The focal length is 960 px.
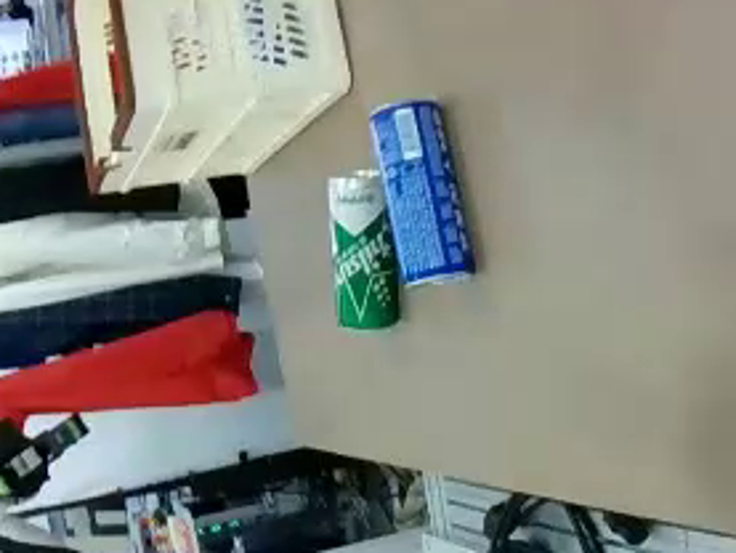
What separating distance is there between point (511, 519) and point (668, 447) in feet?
1.533

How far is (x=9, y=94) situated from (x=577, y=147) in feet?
6.157

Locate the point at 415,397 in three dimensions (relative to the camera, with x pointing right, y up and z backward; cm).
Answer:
(4.2, -10.6, -83.7)

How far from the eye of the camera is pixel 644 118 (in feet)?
1.618

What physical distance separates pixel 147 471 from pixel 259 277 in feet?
2.669

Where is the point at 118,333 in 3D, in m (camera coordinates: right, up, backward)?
(-0.608, -0.136, -2.278)

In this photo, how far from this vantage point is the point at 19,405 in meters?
2.230

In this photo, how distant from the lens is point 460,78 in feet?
2.199

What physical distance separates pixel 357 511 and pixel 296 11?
2.955 meters

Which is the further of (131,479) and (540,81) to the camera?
(131,479)

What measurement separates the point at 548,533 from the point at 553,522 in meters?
0.018

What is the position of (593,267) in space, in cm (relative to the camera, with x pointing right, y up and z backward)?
(13.4, 0.6, -55.9)

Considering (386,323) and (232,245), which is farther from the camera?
(232,245)

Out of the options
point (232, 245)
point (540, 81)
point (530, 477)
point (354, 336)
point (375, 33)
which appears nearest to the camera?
point (540, 81)

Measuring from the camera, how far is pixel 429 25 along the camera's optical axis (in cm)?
70.2

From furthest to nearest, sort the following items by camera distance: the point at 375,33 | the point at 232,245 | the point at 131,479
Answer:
1. the point at 131,479
2. the point at 232,245
3. the point at 375,33

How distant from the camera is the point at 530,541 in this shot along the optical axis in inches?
38.01

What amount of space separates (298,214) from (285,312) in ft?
0.506

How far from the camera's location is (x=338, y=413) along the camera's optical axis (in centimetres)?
103.8

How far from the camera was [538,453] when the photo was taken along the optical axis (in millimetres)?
651

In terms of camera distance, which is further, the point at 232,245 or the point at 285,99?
the point at 232,245

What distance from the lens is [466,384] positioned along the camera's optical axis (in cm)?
74.5

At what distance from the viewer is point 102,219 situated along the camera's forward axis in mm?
2076
